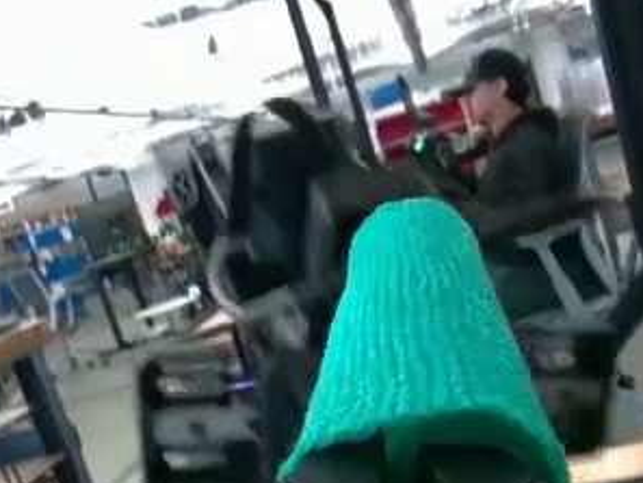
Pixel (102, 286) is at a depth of 17.6 feet.
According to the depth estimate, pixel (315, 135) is 1.0 feet from the camera.
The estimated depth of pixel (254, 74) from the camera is 17.2 feet.
